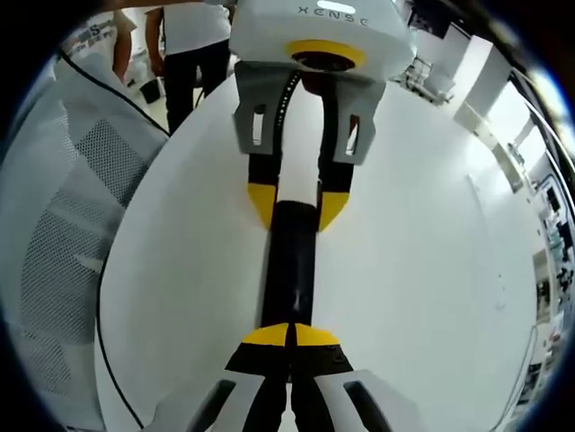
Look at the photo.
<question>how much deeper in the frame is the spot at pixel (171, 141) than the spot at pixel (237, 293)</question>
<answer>66 mm</answer>
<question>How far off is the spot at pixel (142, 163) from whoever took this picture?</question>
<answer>197 mm</answer>
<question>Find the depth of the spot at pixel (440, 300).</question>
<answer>158 mm</answer>
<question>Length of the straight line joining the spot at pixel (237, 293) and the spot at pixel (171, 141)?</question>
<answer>230 mm</answer>
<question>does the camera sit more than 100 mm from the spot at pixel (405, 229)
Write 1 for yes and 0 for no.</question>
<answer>1</answer>
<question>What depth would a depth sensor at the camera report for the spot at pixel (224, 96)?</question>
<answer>272 mm</answer>
